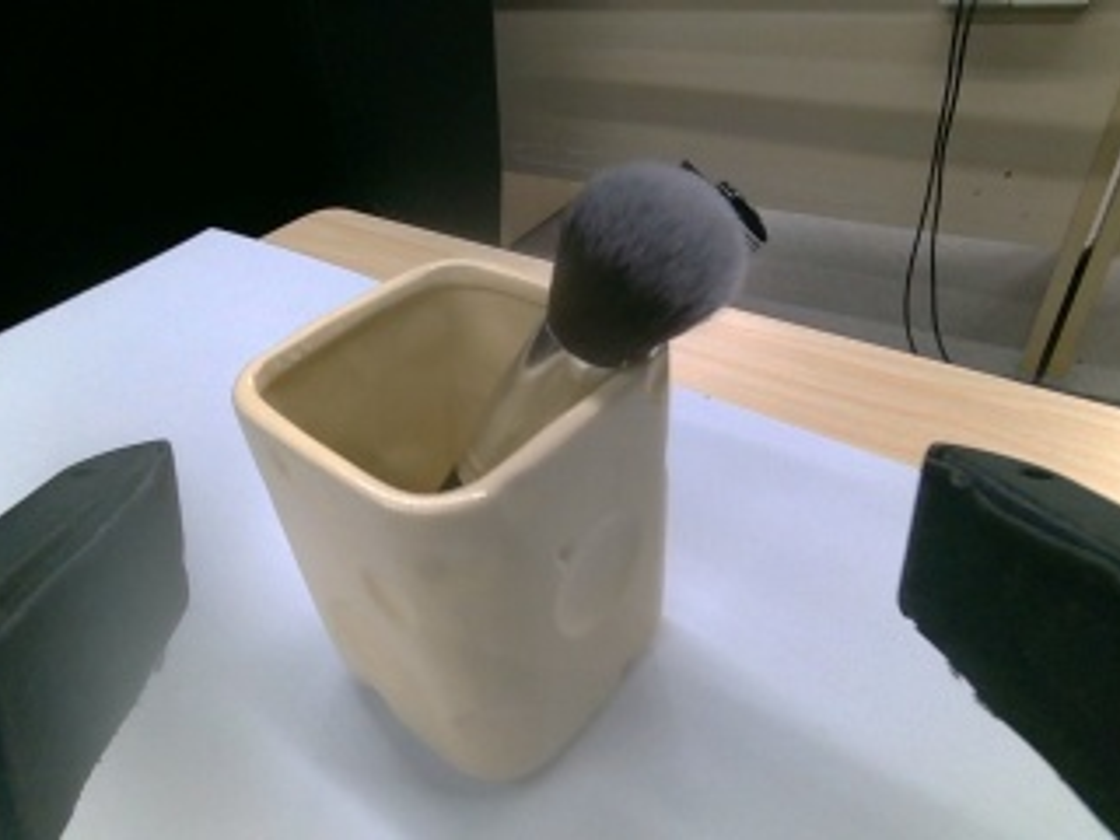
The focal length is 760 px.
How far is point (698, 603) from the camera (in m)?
0.240
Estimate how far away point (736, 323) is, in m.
0.396
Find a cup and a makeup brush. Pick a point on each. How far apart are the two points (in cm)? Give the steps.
Cup: pixel (484, 586), depth ≈ 15.0 cm
Makeup brush: pixel (649, 253), depth ≈ 13.3 cm
Gap in the image plane ≈ 6.8 cm
Depth gap = 15.0 − 13.3 = 1.7 cm
Straight-line distance = √(gap in the image plane² + depth gap²) = √(6.8² + 1.7²) = 7.0 cm
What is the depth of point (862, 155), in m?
1.233
